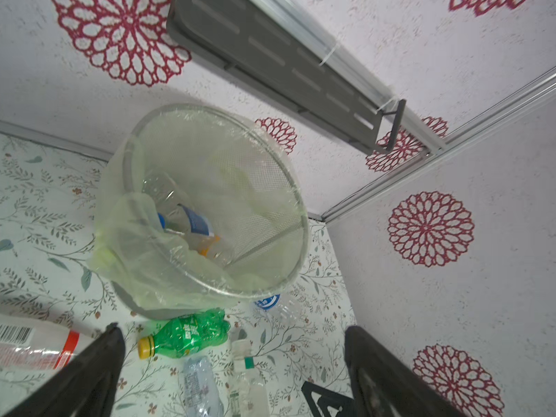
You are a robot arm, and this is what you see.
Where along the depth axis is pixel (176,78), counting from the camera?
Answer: Around 41 centimeters.
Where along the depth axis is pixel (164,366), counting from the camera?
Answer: Around 38 centimeters.
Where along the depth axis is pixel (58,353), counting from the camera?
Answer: Around 27 centimeters.
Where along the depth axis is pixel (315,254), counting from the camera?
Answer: Around 79 centimeters.
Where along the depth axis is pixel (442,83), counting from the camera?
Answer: Around 56 centimeters.
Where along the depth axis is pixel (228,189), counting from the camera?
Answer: Around 44 centimeters.
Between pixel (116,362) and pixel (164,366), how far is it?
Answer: Around 39 centimeters.
